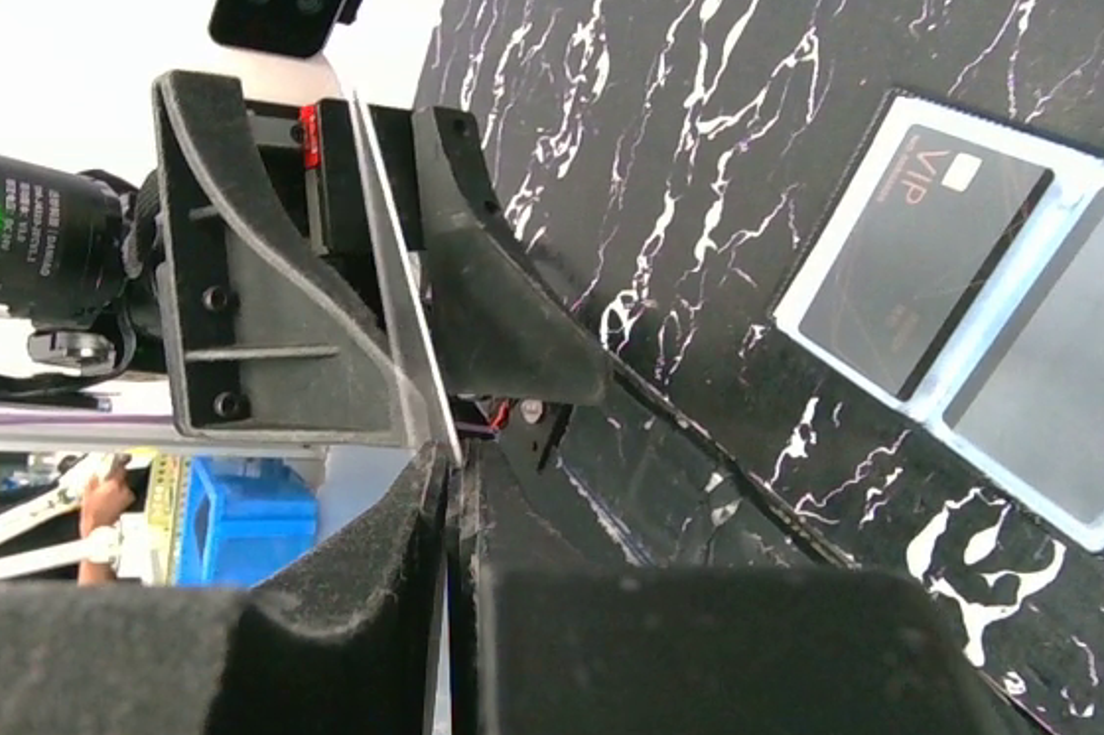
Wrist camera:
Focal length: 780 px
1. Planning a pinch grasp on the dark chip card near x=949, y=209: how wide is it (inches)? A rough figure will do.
It measures about 2 inches.
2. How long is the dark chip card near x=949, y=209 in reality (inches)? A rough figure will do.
Estimated 3 inches.
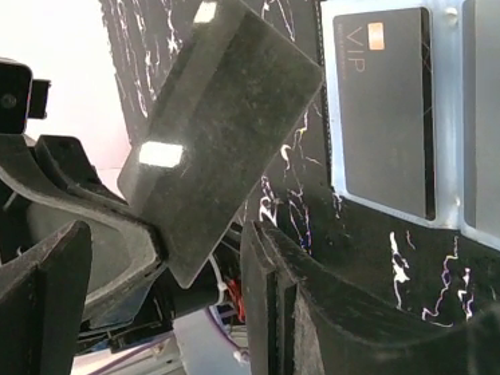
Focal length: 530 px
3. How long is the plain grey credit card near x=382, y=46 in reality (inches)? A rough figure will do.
Estimated 3 inches.
